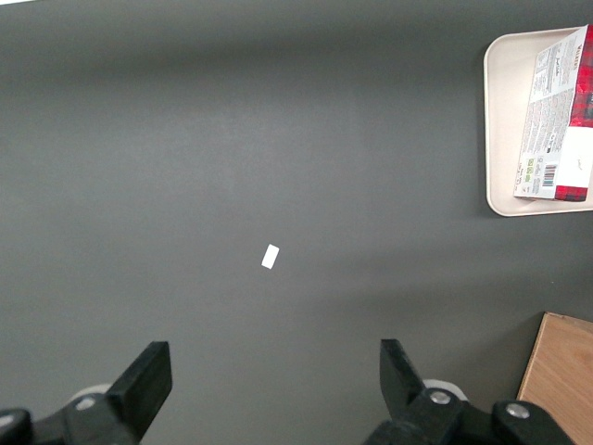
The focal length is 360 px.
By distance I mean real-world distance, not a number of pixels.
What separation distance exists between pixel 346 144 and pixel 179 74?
0.275m

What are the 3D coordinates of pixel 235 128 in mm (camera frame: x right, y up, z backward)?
(-97, 152, -552)

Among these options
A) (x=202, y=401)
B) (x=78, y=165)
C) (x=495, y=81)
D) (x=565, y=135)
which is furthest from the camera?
(x=202, y=401)

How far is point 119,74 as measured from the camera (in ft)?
1.782

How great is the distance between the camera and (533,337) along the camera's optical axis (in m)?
0.577

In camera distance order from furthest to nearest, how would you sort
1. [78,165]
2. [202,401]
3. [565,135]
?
[202,401] > [78,165] > [565,135]

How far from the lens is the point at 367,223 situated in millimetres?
564

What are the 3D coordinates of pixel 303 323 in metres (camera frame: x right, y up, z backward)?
(0.007, -0.157, -0.591)

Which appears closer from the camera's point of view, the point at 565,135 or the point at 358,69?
the point at 565,135

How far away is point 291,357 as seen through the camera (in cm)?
60.0

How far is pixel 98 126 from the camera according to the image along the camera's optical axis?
0.556 m

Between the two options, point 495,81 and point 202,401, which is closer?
point 495,81

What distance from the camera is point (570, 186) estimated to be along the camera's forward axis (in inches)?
17.65

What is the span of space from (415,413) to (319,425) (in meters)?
0.608

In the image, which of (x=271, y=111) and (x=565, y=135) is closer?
(x=565, y=135)

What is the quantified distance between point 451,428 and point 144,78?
0.600 metres

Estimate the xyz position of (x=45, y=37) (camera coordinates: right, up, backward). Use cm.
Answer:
(-38.0, 28.5, -53.8)

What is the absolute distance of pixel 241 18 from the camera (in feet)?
1.732

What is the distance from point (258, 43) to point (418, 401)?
550mm

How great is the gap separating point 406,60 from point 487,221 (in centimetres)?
27.3

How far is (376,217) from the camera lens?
1.843ft

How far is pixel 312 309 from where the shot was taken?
587mm

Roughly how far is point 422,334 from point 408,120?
0.340m
